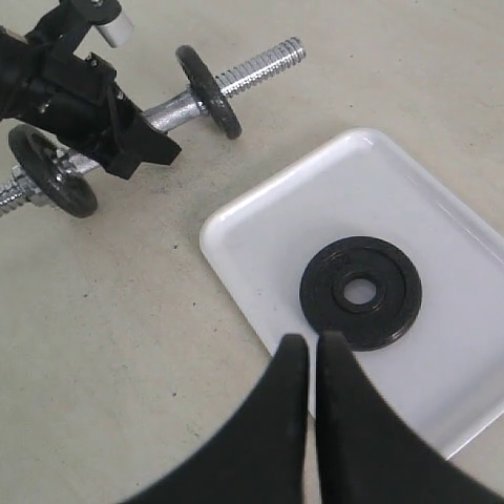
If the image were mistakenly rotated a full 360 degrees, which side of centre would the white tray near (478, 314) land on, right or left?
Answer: Right.
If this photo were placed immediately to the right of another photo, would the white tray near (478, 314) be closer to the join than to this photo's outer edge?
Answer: No.
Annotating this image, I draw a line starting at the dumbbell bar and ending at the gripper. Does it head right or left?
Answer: Right.
